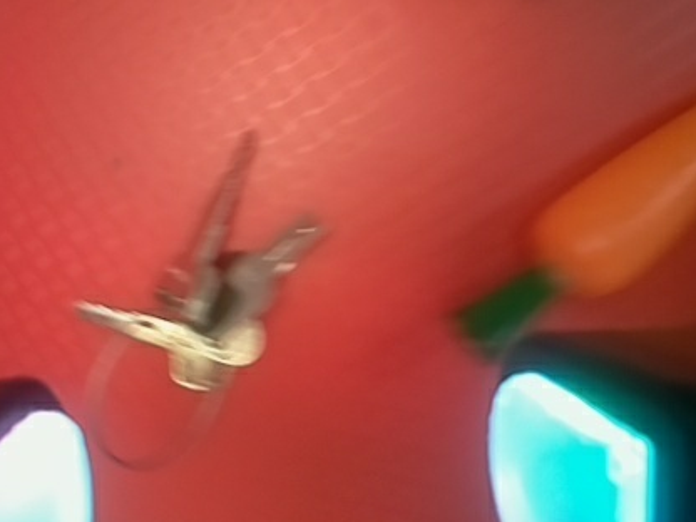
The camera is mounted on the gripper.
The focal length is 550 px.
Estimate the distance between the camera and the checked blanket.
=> Not visible
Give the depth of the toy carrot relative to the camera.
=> About 15.2 centimetres
